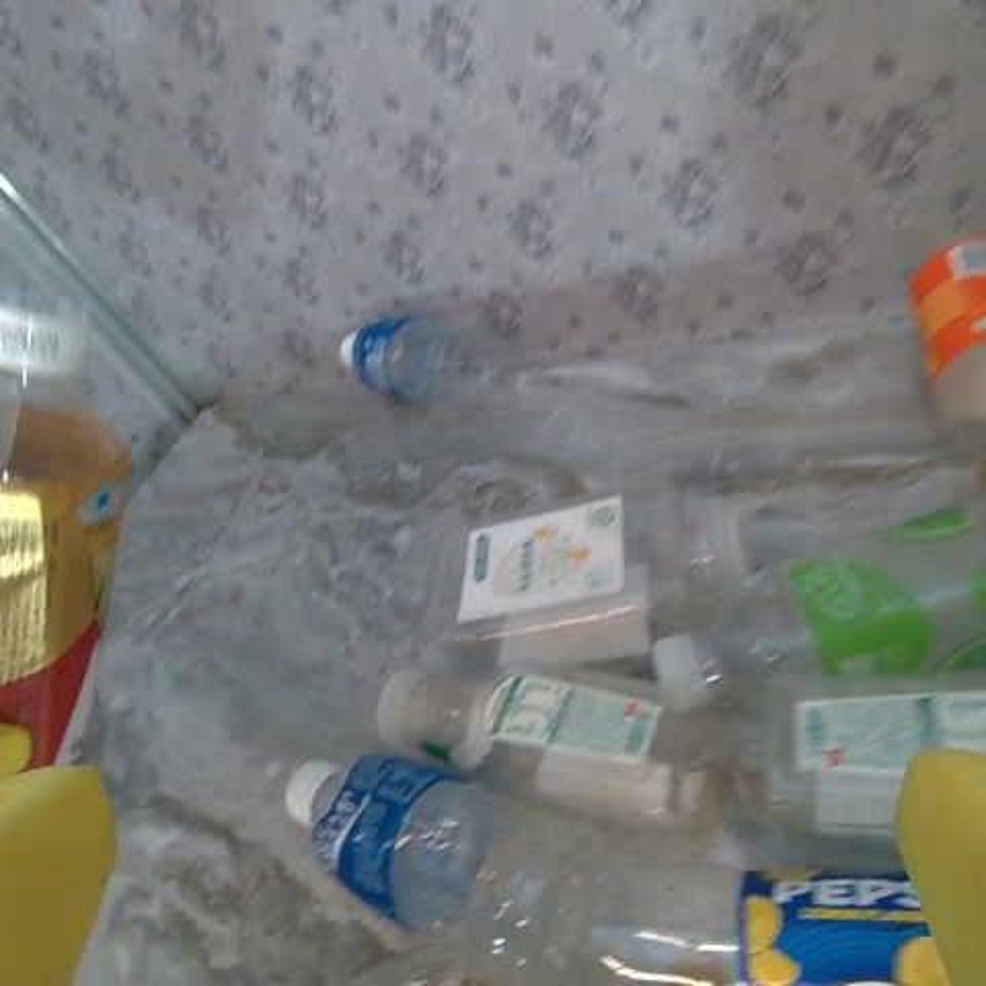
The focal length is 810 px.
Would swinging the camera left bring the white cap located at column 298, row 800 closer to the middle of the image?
Yes
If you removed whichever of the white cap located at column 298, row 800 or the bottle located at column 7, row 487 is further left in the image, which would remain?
The white cap
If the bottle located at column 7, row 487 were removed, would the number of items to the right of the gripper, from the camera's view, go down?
No
